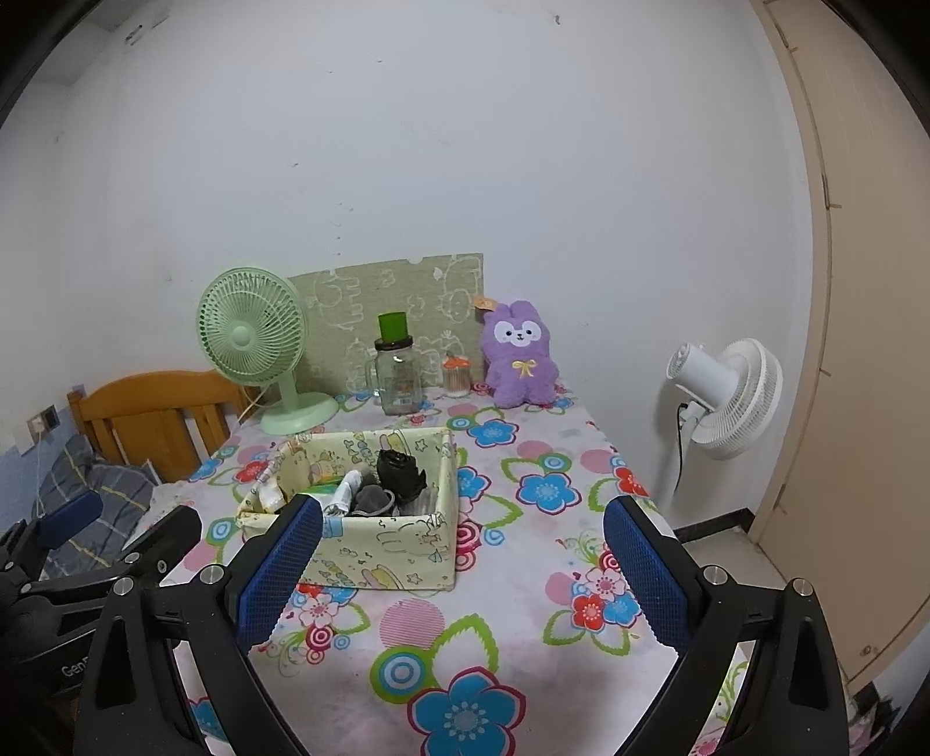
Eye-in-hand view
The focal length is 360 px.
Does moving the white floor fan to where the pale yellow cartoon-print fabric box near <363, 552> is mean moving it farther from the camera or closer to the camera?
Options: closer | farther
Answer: closer
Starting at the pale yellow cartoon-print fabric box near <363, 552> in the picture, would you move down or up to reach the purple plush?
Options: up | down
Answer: up
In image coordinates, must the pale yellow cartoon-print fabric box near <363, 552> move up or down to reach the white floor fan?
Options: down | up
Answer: up
